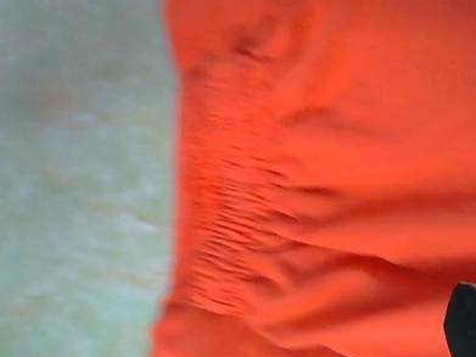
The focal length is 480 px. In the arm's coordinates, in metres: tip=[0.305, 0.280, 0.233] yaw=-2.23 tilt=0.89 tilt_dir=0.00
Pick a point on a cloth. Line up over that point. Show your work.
Cloth: pixel (363, 165)
Where the gripper would land: (434, 265)
Offset right in the picture ≈ -0.028 m
Offset up in the picture ≈ 0.051 m
Picture right, in the arm's axes = (cos(yaw), sin(yaw)) = (cos(-2.23), sin(-2.23)) = (-0.612, -0.790)
Picture up, in the arm's axes = (-sin(yaw), cos(yaw)) = (0.790, -0.612)
Move = offset right * picture right + offset up * picture up = -0.028 * (-0.612, -0.790) + 0.051 * (0.790, -0.612) = (0.057, -0.009) m
Target = tip + move = (0.305, 0.280) + (0.057, -0.009) = (0.362, 0.271) m
Distance to move = sqrt(0.057^2 + (-0.009)^2) = 0.058 m
Lined up before moving (within 0.02 m)? 0.058 >= 0.02, so no
